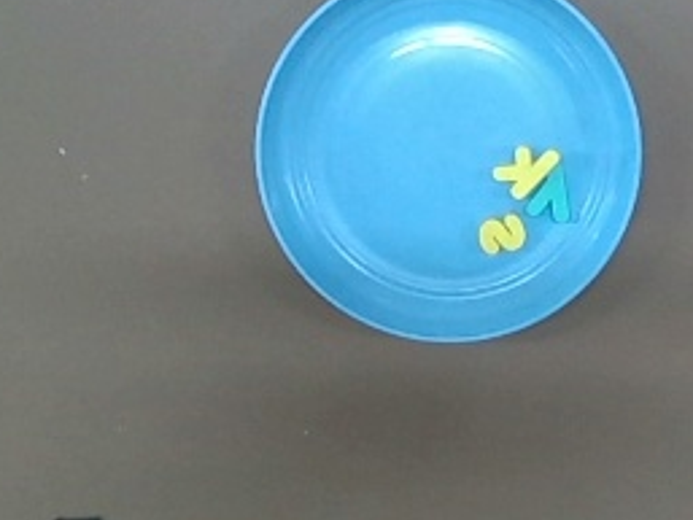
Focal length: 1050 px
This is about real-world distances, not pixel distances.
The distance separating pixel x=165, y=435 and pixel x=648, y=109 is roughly 12.6 inches.
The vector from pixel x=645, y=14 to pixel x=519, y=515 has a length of 11.2 inches.
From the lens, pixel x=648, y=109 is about 21.1 inches away.
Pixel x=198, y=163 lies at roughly 22.5 inches from the camera.
